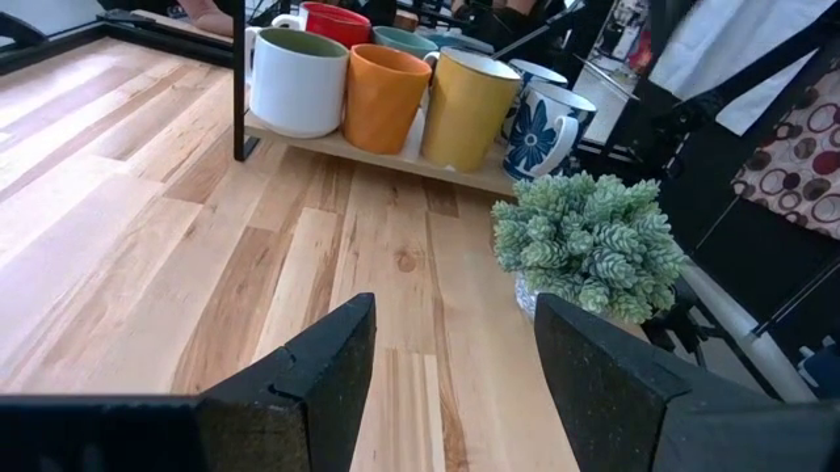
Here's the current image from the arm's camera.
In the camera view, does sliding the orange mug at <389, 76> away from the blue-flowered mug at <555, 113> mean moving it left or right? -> left
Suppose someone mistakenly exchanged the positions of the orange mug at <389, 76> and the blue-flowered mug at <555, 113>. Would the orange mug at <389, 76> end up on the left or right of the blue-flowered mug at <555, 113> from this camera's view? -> right
